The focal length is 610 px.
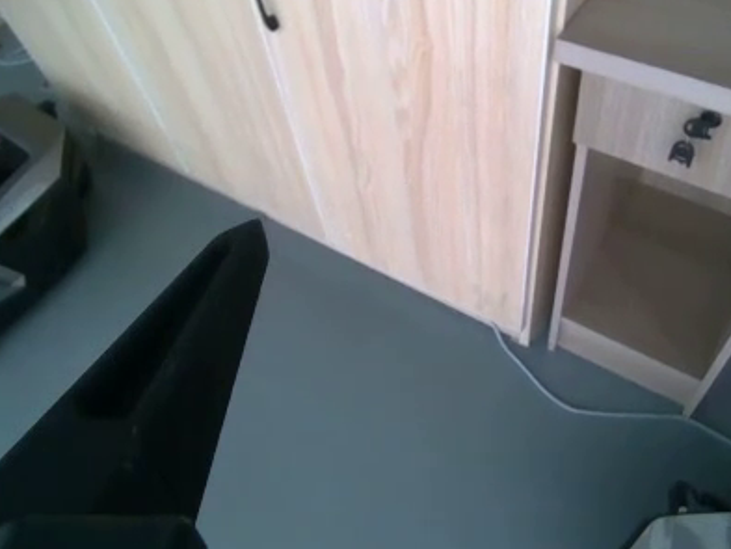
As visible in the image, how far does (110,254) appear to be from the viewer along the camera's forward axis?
143.7cm

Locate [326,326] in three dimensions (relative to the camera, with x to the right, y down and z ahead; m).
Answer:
(-0.073, 0.105, 1.256)

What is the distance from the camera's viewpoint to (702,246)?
3.560ft

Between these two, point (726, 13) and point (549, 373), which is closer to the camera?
point (726, 13)

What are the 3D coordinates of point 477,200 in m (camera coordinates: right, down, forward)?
(0.163, -0.107, 0.877)

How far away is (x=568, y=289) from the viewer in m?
0.994

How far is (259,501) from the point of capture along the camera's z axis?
1.070 m

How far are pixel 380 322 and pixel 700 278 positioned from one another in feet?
2.012

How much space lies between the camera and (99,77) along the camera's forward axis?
1.310 meters

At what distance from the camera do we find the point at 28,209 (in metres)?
1.253

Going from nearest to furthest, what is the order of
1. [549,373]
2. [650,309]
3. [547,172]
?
[547,172] < [650,309] < [549,373]

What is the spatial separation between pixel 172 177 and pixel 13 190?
14.34 inches

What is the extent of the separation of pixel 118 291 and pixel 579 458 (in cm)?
99.1

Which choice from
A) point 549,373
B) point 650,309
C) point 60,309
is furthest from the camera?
point 60,309

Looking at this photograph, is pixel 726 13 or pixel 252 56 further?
pixel 252 56

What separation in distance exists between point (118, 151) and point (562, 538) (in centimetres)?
136.7

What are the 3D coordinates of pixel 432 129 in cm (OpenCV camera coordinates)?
(9.3, -19.7, 82.7)

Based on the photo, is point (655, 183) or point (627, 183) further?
point (655, 183)

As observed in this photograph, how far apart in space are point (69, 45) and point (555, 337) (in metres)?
1.102

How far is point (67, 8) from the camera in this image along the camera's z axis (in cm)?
117.7

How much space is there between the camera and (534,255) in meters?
0.905

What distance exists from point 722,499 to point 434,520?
0.476 meters

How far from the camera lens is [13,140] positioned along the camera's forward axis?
133.9 cm
